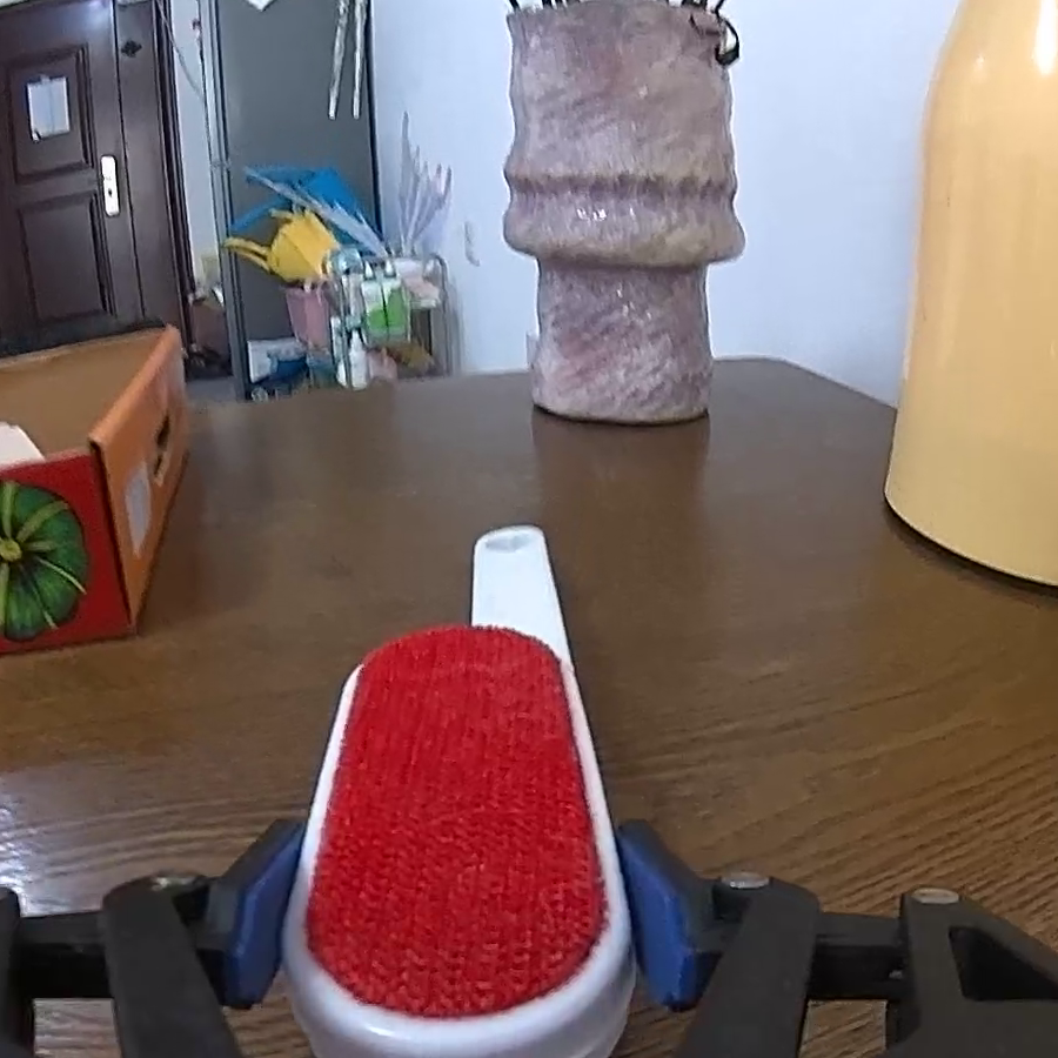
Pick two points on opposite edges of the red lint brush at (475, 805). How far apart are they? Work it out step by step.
Physical size ≈ 4.4 cm
Edge pixels: (310, 818), (603, 796)
Size in pixels = √((603 - 310)² + (818 - 796)²) = 294 px
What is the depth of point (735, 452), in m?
0.436
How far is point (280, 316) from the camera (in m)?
2.753
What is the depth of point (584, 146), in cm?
39.5
